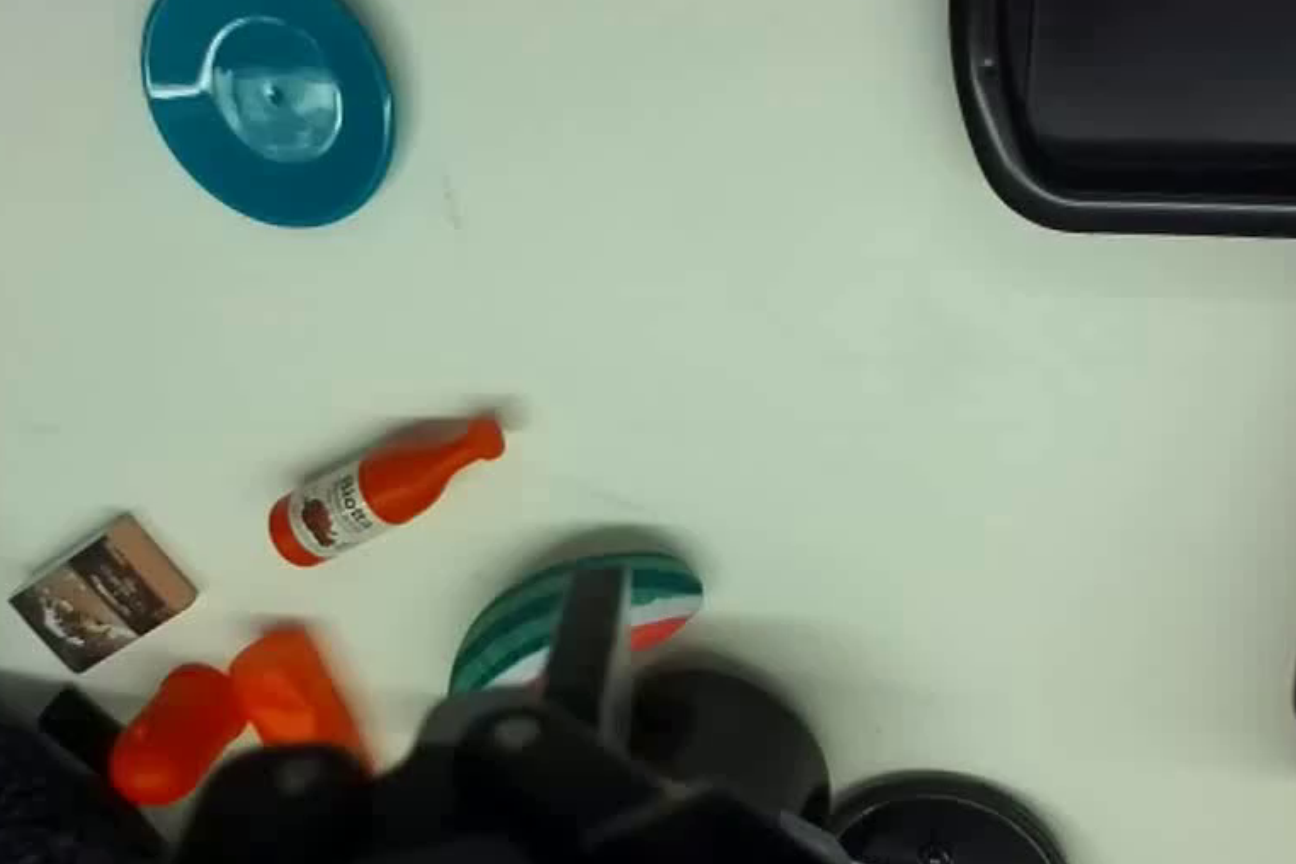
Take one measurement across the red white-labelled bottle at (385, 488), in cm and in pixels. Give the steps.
True span: about 11.1 cm
Edge pixels: (272, 542), (503, 433)
Span in the image = sqrt((503 - 272)^2 + (542 - 433)^2) = 255 px
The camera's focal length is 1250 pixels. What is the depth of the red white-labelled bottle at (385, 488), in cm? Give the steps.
Distance = focal length * true span / span in the image = 1250 * 11.1 / 255 = 54.4 cm
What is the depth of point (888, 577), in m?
0.516
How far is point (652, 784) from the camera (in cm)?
10.6
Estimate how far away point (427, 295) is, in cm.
49.6
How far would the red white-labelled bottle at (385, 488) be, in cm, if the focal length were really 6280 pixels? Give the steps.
Distance = focal length * true span / span in the image = 6280 * 11.1 / 255 = 273.4 cm
